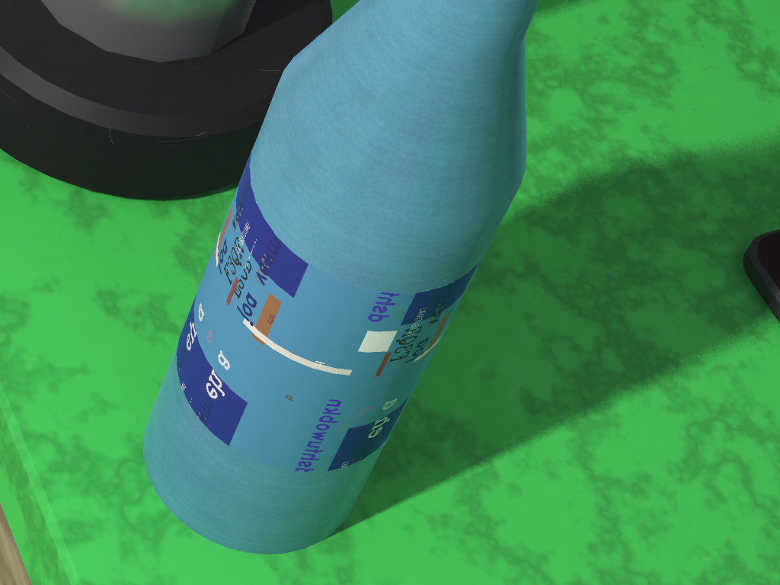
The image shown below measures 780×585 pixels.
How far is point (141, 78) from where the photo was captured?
2.267ft

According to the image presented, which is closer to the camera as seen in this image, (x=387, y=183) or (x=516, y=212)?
(x=387, y=183)

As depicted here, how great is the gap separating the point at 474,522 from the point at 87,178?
0.479 ft

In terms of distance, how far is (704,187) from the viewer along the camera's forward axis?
78.2 cm

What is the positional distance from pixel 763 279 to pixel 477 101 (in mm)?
246

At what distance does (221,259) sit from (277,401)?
37mm

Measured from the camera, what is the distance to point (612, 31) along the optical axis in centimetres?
81.4

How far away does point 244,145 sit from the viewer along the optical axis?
0.705 meters

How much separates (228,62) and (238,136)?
0.022 metres

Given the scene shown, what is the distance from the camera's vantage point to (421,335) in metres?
0.585

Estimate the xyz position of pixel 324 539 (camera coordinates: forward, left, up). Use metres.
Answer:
(0.658, 0.018, -0.066)

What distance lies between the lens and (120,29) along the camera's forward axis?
68.7 centimetres

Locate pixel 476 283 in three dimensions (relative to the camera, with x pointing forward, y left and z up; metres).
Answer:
(0.729, -0.025, 0.003)

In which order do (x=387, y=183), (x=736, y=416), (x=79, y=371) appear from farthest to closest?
1. (x=736, y=416)
2. (x=79, y=371)
3. (x=387, y=183)

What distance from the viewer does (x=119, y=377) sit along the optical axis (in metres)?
0.670

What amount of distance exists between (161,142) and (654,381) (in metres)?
0.161

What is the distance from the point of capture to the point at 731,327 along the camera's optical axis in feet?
2.457

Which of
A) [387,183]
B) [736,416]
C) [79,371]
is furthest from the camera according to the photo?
[736,416]

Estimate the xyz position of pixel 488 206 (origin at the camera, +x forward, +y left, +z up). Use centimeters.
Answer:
(55.2, -2.2, 1.9)

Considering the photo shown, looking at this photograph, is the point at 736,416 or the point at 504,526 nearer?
the point at 504,526

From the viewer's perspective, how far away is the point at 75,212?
0.701 meters

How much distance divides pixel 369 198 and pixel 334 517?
135 mm

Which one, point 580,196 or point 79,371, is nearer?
point 79,371
